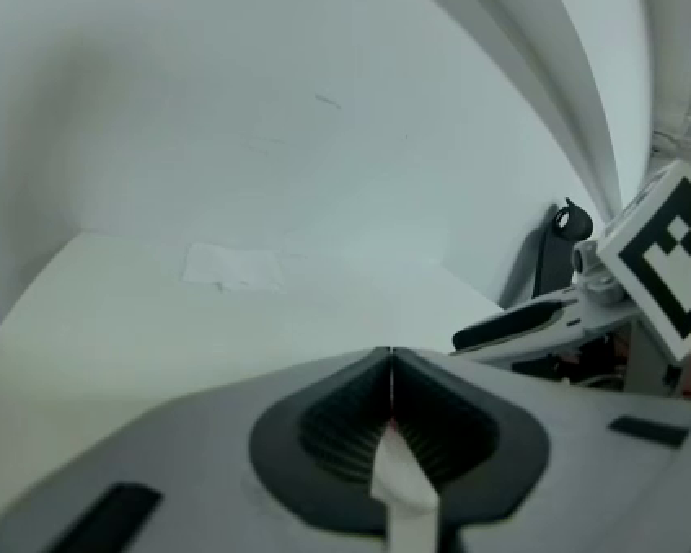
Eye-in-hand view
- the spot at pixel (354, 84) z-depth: 32.9 centimeters
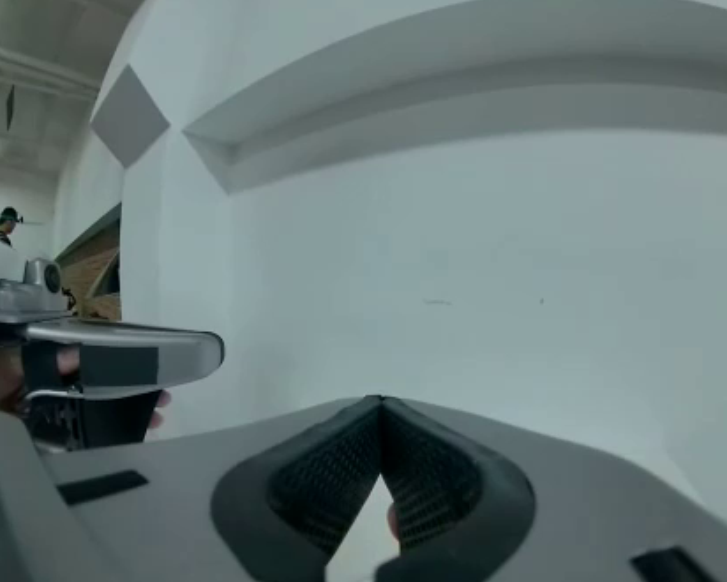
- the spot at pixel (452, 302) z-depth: 43.4 centimeters
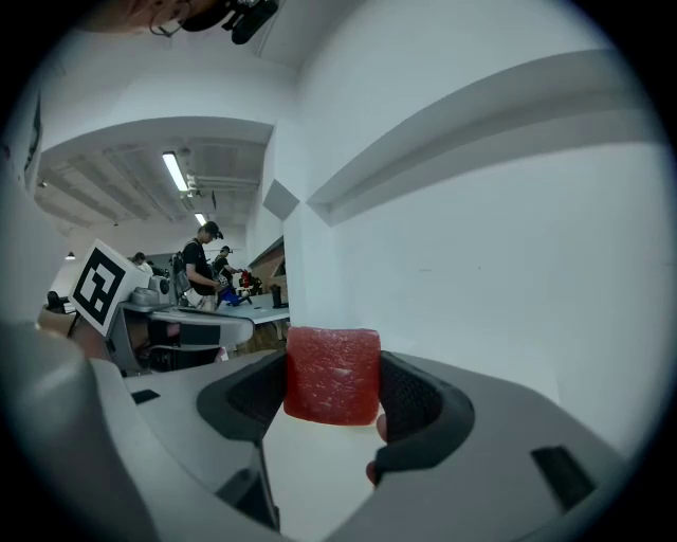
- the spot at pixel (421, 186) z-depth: 47.9 centimeters
